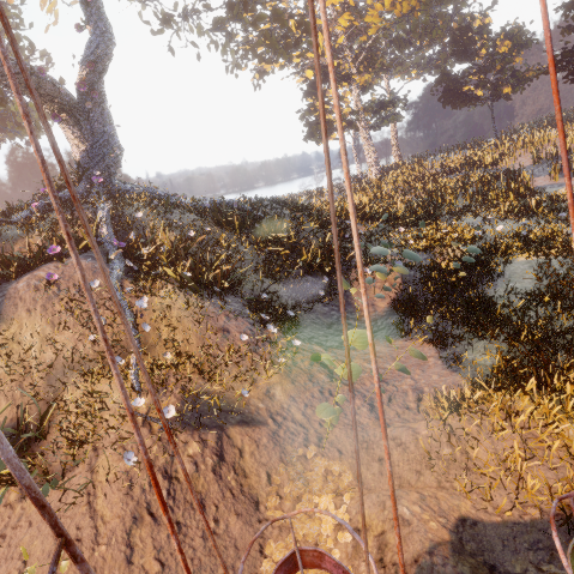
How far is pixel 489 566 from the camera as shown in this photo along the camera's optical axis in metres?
4.60

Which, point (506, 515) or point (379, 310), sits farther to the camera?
point (379, 310)

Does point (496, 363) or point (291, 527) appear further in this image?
point (496, 363)

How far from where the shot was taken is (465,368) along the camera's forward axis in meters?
8.84

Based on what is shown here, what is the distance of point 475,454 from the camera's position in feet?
18.4

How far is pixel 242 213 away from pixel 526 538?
11.6m

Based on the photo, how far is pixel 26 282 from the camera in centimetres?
931

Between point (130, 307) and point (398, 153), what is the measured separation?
42536 millimetres

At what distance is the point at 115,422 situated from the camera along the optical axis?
684 centimetres

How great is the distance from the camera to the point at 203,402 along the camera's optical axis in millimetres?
7216

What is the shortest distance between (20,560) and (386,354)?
7.81 metres

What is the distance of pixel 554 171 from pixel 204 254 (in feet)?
67.4

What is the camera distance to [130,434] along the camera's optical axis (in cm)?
668

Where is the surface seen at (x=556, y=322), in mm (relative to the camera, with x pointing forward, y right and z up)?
(9283, 6425, -811)

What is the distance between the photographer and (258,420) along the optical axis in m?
7.27

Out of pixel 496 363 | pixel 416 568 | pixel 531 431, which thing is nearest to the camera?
pixel 416 568

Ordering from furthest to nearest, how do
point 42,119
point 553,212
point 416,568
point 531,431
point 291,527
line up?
point 553,212 > point 531,431 > point 416,568 > point 291,527 > point 42,119

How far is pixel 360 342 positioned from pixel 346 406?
8.26 feet

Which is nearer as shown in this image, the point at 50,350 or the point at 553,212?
the point at 50,350

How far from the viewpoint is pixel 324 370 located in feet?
28.7

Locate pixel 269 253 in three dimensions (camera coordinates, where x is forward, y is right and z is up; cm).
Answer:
(1361, -64, 125)

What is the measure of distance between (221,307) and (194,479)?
3.91m

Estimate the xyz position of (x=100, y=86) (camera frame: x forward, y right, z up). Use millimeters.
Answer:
(14776, -7550, 8117)
